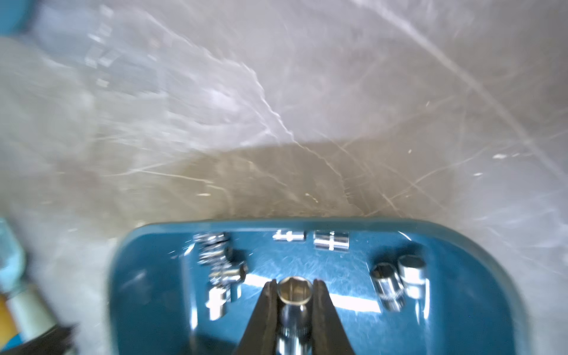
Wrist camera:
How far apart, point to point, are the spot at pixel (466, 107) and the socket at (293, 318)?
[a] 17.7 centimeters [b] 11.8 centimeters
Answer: [a] 17.7 centimeters
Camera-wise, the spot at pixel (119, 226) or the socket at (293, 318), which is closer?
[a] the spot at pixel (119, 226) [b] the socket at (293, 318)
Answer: [b] the socket at (293, 318)
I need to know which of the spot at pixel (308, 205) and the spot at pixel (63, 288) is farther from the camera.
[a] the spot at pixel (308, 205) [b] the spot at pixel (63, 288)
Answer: [b] the spot at pixel (63, 288)
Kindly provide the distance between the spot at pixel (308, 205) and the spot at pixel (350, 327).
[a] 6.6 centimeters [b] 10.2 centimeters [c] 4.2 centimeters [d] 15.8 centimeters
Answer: [b] 10.2 centimeters
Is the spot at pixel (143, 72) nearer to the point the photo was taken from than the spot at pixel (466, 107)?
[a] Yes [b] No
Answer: [b] No
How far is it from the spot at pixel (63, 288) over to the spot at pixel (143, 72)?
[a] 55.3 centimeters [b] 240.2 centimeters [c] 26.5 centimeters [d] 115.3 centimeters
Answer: [c] 26.5 centimeters
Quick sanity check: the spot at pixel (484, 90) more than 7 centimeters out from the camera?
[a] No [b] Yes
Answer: [b] Yes
